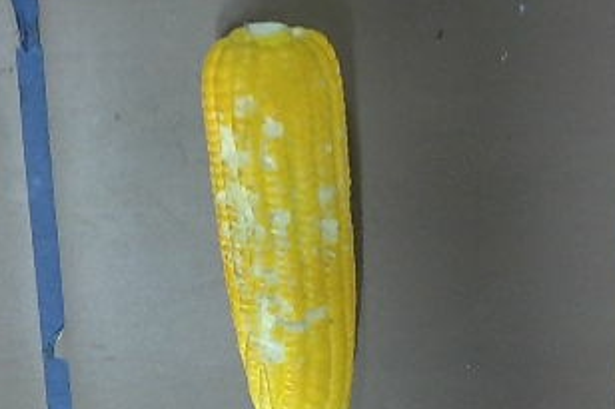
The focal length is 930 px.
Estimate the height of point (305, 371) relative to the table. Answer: About 4 cm.
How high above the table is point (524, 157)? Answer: About 0 cm.
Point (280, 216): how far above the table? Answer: About 5 cm.
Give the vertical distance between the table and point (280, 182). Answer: About 5 cm.
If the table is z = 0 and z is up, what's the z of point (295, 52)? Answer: About 4 cm.
